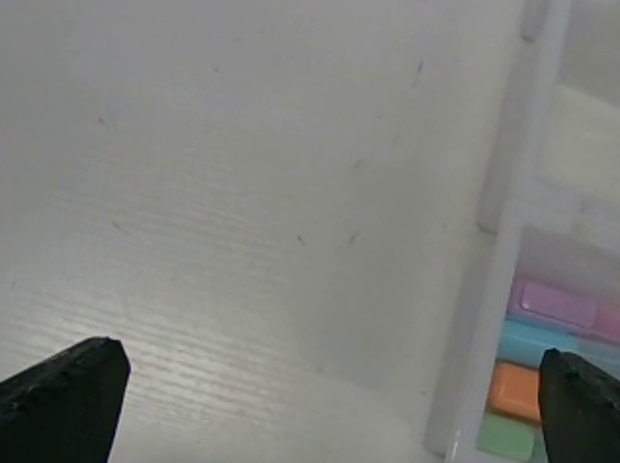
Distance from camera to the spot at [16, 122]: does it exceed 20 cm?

Yep.

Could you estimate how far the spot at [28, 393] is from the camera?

11.3 cm.

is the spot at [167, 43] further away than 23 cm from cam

Yep.

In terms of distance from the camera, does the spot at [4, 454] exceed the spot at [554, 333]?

Nope.

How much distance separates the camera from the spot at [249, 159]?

40.2 cm.

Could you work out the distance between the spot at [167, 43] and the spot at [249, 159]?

7.6 cm.

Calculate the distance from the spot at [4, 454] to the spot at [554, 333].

32.0 cm.

